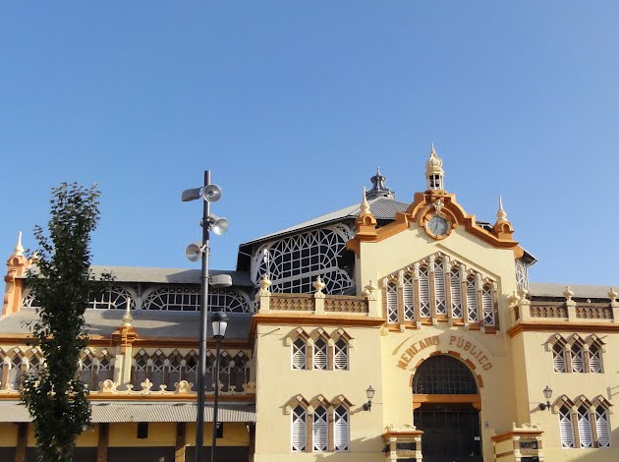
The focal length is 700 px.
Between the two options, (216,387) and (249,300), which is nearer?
(216,387)

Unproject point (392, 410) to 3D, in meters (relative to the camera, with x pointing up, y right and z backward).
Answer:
(-9.84, 4.54, -37.49)

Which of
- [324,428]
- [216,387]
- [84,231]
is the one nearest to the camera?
[84,231]

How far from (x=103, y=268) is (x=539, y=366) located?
100 ft

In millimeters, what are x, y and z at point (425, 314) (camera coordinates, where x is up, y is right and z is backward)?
(-4807, 6718, -39566)

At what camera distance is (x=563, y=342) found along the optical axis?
3816cm

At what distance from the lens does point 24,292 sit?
48.6m

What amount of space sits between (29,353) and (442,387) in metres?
23.8

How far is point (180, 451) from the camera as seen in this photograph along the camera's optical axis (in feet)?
119

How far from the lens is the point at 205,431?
117 ft

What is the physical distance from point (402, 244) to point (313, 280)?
24.1 feet

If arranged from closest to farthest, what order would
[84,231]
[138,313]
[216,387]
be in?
[84,231] < [216,387] < [138,313]

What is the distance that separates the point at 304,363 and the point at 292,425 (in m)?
3.29

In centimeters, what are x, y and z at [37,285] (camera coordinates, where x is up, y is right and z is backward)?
(-94, -454, -1226)

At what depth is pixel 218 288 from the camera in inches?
1956

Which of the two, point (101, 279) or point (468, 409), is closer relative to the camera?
point (101, 279)

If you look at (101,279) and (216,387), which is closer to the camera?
(101,279)

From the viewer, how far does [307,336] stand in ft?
122

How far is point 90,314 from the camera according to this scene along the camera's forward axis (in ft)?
151

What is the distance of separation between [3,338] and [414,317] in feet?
77.7

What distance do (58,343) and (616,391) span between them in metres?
34.0

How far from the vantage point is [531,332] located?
37901mm

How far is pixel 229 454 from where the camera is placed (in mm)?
36281
